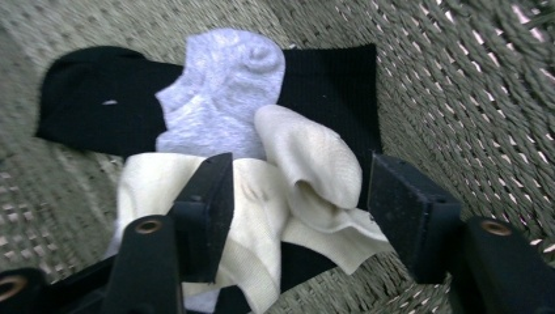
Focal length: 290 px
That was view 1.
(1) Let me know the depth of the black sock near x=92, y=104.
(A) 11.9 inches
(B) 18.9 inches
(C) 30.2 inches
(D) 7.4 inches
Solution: D
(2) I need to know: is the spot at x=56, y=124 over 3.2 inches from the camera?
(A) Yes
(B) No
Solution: A
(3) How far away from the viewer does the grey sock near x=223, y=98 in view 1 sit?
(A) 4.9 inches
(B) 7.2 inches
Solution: B
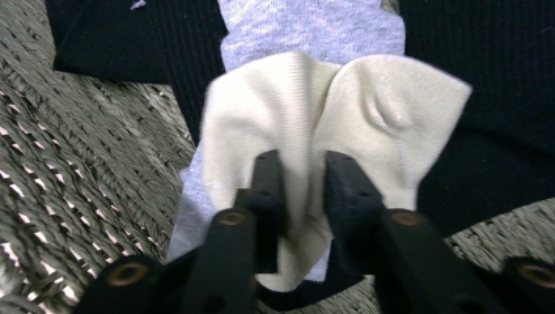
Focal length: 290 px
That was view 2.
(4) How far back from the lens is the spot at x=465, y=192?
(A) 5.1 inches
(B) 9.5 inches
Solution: A
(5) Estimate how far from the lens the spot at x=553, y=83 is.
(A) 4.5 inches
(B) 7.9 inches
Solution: A
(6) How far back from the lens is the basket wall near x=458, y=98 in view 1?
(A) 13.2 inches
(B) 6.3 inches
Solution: B
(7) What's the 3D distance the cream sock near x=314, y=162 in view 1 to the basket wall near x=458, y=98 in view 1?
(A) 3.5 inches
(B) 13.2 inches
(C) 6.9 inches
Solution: A
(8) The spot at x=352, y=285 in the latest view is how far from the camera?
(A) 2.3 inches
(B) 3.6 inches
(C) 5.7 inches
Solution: C
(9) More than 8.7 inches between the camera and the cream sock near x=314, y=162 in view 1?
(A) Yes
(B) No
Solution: B
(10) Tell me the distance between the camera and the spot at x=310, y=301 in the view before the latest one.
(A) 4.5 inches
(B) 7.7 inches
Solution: B
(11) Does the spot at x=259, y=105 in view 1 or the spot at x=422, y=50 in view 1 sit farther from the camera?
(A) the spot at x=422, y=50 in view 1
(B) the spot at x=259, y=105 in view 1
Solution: B
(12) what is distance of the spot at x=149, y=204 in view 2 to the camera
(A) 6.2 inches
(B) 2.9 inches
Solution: A
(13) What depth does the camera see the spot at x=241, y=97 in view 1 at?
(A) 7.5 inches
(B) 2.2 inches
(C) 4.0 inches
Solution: A
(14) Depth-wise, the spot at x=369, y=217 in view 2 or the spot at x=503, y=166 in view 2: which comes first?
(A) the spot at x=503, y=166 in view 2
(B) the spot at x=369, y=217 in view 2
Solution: B
